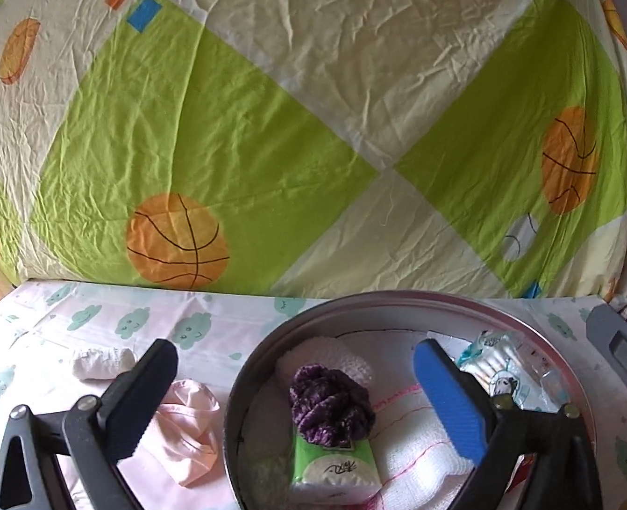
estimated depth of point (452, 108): 9.8in
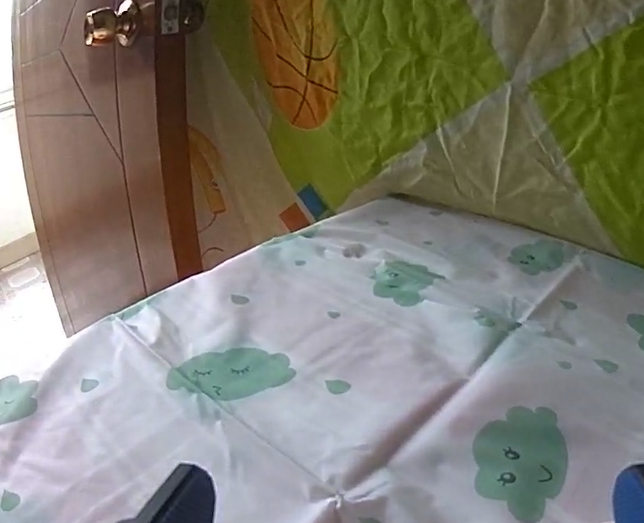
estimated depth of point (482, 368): 9.5in
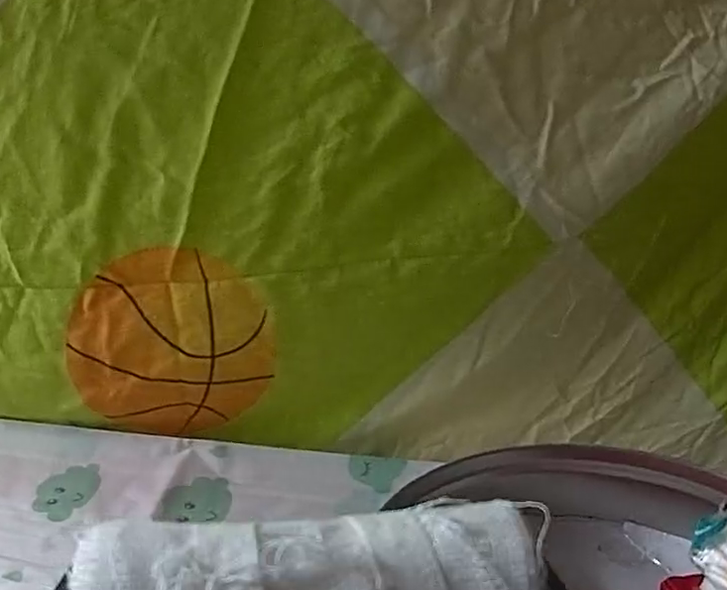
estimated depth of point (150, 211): 13.8in
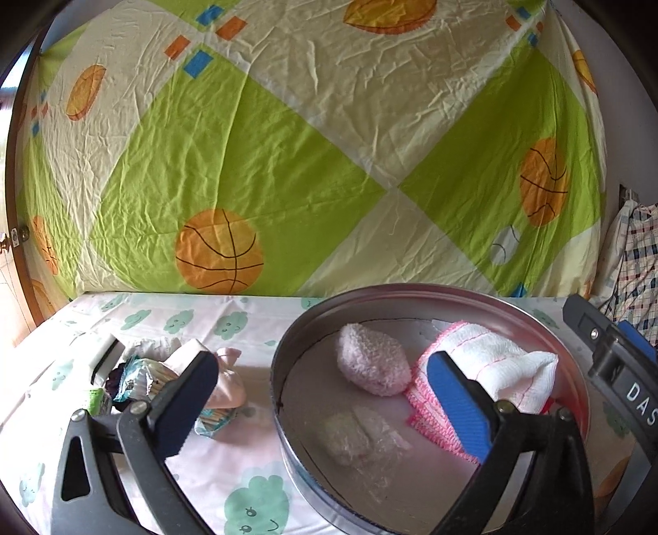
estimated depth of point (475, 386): 2.9in
